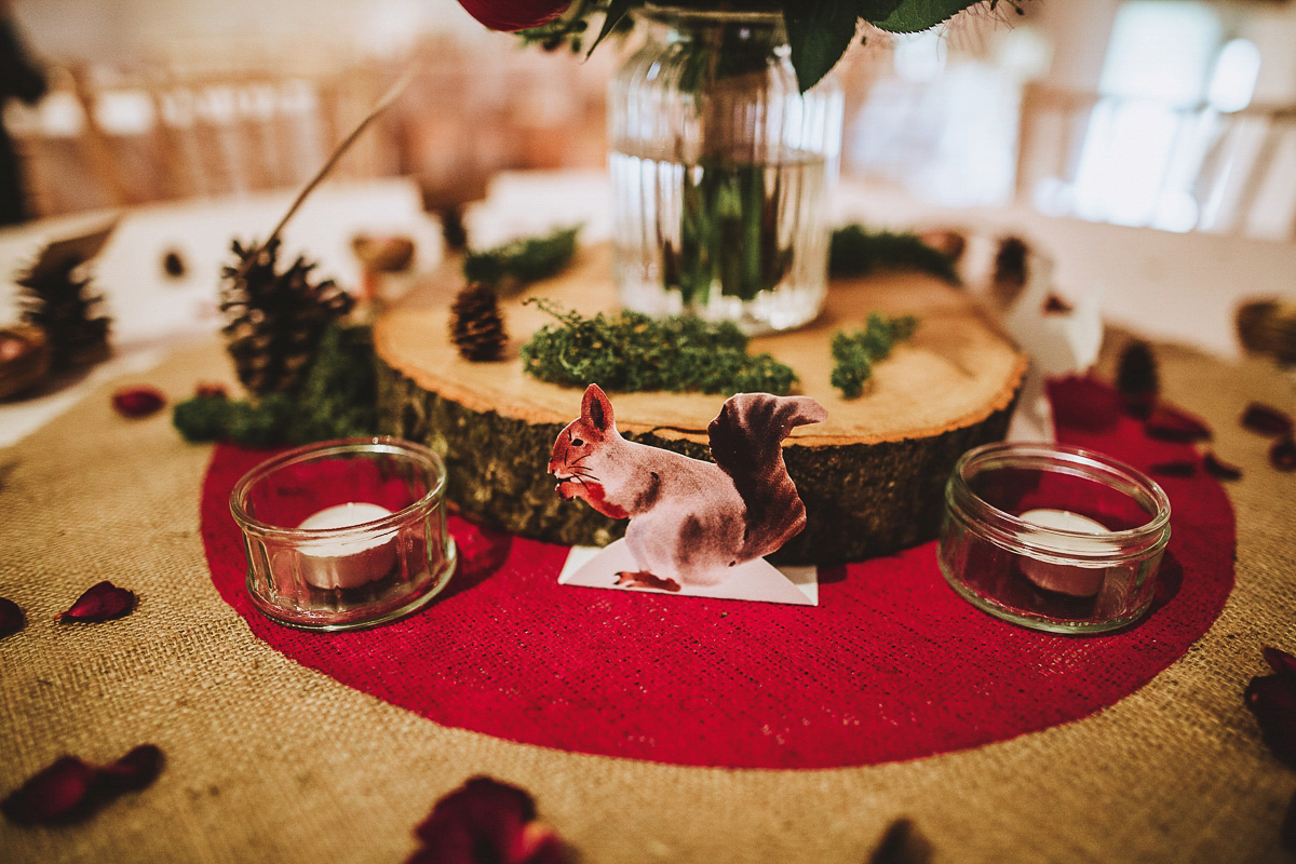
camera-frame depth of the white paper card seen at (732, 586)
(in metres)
0.358 metres
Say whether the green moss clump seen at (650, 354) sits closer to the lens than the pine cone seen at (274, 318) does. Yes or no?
yes
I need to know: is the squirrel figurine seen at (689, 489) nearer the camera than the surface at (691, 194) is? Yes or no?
yes
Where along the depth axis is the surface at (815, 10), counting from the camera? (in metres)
0.340 metres
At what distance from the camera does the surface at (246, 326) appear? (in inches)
18.0 inches
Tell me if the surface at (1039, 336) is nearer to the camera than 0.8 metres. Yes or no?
yes
